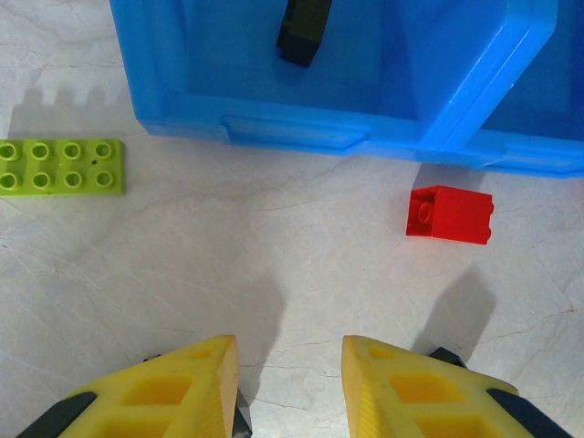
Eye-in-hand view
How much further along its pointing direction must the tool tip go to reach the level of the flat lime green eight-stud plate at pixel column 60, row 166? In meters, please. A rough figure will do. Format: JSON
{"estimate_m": 0.12}
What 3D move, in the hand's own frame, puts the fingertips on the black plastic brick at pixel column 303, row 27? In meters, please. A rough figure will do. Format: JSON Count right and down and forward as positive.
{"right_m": 0.01, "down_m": -0.08, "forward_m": 0.16}
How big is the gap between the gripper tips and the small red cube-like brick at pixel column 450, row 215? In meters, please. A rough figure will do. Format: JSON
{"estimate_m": 0.16}
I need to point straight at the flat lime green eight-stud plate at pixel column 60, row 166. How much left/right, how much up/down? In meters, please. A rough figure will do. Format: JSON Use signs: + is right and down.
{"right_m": -0.13, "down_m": -0.01}
